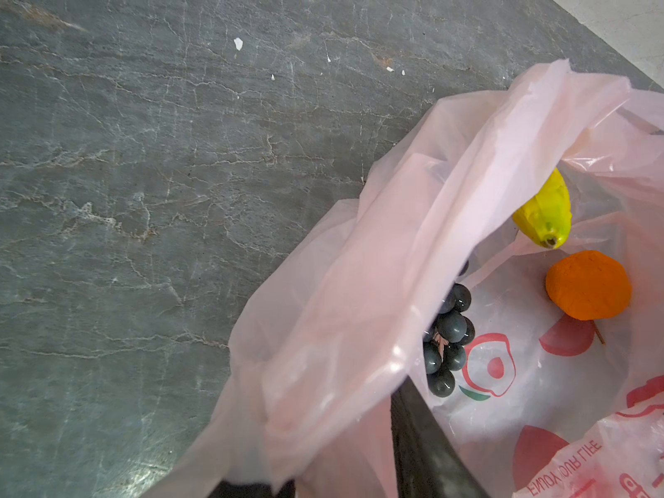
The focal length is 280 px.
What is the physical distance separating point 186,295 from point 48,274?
6.5 cm

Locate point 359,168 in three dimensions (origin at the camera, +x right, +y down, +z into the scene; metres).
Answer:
(0.022, -0.060, 0.218)

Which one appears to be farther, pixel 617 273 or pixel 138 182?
pixel 617 273

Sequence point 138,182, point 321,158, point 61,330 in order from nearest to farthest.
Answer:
point 61,330 < point 138,182 < point 321,158

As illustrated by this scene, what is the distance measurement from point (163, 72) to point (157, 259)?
12.0cm

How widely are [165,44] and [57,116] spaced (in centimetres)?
8.0

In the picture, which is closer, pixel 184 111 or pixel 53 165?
pixel 53 165

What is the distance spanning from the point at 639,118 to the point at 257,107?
0.783ft

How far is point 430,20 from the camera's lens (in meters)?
0.281

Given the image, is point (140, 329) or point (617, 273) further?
point (617, 273)

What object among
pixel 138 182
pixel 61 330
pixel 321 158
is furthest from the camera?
pixel 321 158

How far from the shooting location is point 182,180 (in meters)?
0.181

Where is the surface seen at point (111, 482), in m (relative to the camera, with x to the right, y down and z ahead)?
(-0.104, 0.104, 0.144)

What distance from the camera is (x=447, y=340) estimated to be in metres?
0.180

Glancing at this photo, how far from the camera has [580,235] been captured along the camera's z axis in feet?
0.789

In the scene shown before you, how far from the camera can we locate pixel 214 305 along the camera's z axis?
17.1 centimetres

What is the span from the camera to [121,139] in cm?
17.7

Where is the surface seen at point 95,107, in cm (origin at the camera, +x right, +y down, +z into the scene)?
(-14.4, -8.1, 17.7)

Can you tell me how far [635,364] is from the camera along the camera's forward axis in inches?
8.32

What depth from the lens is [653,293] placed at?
0.203 m

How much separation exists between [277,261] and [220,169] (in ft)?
0.226

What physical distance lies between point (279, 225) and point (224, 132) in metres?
0.072

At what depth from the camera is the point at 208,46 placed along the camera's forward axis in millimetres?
206
